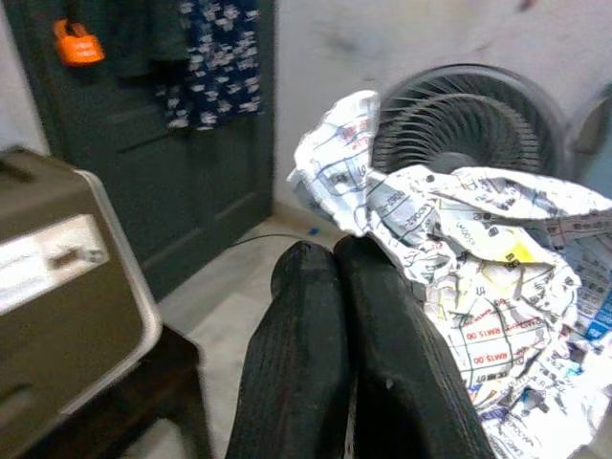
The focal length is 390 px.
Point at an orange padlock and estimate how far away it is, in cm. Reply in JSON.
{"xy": [79, 50], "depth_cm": 73.1}
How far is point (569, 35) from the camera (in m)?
0.944
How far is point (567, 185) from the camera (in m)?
0.122
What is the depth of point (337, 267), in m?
0.078
